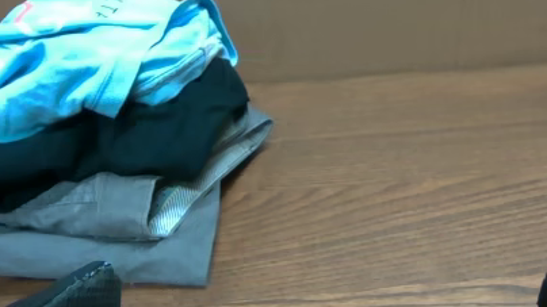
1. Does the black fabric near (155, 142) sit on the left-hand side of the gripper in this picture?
yes
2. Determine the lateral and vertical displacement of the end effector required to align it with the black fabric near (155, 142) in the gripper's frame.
Move 129 mm left and 75 mm down.
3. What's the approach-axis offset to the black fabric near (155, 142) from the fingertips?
212 mm from the fingertips.
